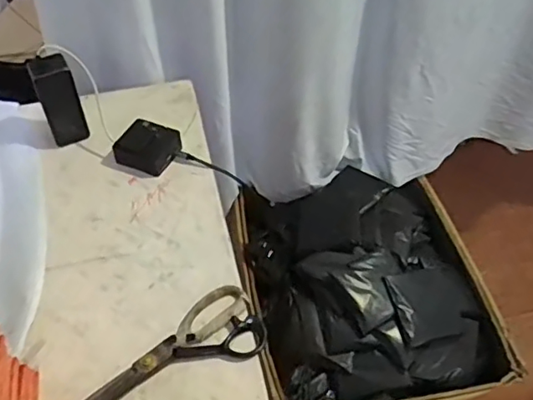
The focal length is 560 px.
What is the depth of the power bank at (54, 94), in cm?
83.0
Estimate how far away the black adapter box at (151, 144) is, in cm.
82.3
